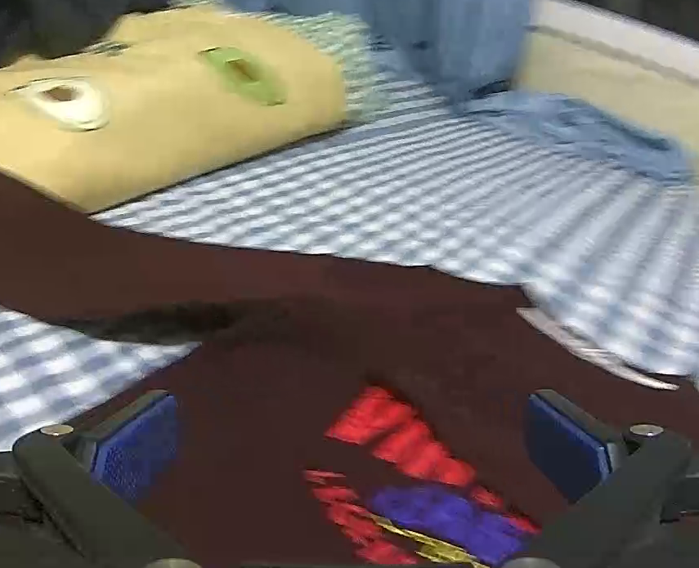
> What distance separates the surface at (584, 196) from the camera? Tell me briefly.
From the lens, the surface at (584, 196) is about 101.8 centimetres away.
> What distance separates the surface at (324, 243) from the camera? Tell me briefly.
From the lens, the surface at (324, 243) is about 72.1 centimetres away.
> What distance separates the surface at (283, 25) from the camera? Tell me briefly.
From the lens, the surface at (283, 25) is about 103.2 centimetres away.
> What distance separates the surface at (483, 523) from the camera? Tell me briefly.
From the lens, the surface at (483, 523) is about 38.6 centimetres away.
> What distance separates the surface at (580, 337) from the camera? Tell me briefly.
From the lens, the surface at (580, 337) is about 63.5 centimetres away.
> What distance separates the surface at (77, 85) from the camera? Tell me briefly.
From the lens, the surface at (77, 85) is about 70.1 centimetres away.
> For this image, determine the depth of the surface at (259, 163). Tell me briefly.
The range from the camera to the surface at (259, 163) is 89.7 centimetres.
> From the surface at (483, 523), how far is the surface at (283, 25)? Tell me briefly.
The surface at (483, 523) and the surface at (283, 25) sit about 92.7 centimetres from each other.
